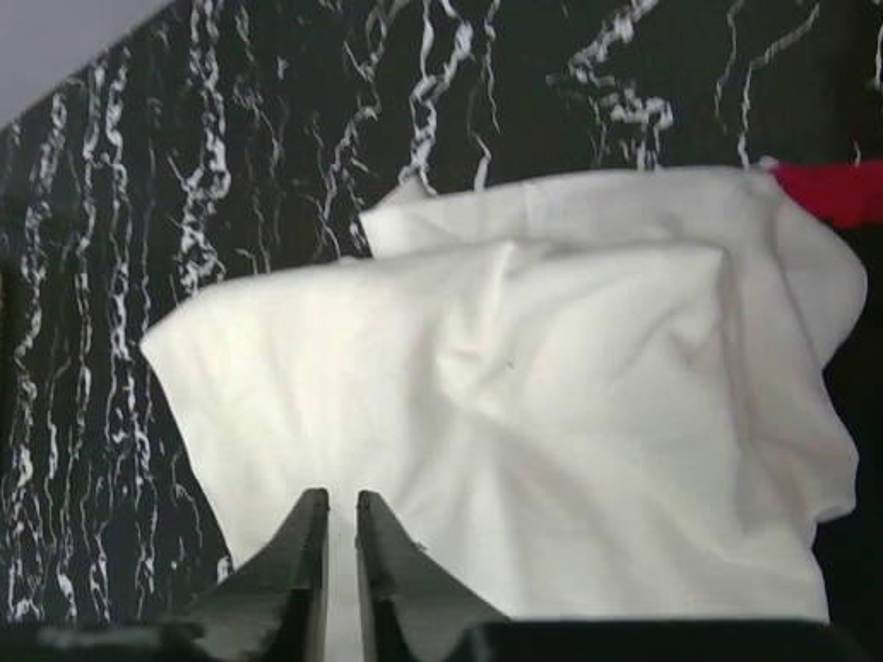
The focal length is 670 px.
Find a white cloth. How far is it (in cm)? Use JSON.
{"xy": [577, 394], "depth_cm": 20.5}
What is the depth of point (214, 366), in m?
0.279
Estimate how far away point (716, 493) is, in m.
0.184
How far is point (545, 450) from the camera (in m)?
0.215
